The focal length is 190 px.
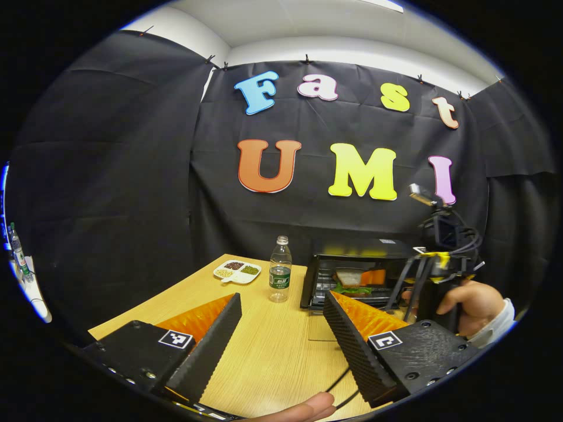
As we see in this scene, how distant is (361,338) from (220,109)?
1.110 m

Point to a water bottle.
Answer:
(280, 275)

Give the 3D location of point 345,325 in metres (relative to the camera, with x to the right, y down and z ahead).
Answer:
(0.038, 0.080, 0.090)

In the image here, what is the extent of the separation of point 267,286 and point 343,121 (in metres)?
0.910

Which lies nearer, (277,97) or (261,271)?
(261,271)

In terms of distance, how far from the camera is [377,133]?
30.96 inches

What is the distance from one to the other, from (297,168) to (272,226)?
328mm

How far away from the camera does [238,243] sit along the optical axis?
895 millimetres

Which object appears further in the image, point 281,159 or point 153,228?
point 281,159

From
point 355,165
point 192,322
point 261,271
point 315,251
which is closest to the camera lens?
point 192,322

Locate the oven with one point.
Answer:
(325,275)

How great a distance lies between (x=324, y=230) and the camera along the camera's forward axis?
836mm

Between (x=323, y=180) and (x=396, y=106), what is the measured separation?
0.674 m

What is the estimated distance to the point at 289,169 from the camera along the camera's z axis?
0.860m

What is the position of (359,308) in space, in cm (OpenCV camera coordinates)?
(5.3, 7.6, 10.4)

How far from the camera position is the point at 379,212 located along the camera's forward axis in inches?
31.06

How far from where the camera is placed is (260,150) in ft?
2.848

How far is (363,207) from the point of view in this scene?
0.809 m

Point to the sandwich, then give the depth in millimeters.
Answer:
(350, 277), 467 millimeters

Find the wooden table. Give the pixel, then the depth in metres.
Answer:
[265, 351], 0.269 metres

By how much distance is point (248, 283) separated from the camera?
563 mm
